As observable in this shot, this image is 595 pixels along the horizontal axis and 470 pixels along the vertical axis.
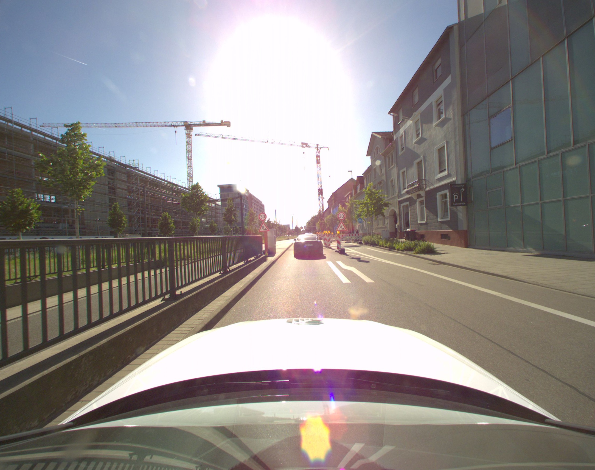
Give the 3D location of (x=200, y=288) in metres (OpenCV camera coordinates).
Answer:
(-1.97, 1.05, 4.32)

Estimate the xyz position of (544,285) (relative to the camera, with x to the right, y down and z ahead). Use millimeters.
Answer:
(6668, 1405, 6107)

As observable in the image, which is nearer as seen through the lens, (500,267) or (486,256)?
(500,267)

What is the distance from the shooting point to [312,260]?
1224cm

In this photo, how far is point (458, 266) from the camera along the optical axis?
950cm

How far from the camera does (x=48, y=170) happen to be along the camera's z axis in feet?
28.4

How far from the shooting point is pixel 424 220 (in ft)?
67.9

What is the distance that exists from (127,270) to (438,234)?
20.8m

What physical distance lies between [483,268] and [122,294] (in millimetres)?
10732

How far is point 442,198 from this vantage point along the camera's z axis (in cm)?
1817

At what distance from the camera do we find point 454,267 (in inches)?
371

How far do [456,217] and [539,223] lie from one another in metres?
5.66

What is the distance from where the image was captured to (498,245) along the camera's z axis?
13139 millimetres

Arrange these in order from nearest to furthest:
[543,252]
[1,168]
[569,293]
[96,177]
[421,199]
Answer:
1. [569,293]
2. [96,177]
3. [543,252]
4. [421,199]
5. [1,168]

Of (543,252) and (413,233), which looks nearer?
(543,252)

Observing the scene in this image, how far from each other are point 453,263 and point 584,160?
6300mm

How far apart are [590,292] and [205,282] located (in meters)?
8.94

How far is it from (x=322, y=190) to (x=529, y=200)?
174ft

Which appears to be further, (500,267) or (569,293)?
(500,267)

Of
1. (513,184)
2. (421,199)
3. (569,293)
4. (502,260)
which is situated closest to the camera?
(569,293)

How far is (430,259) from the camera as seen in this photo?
1160cm

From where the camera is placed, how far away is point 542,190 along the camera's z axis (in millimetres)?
10555

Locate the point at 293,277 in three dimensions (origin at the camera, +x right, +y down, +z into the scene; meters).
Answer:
(-0.28, 1.49, 7.74)
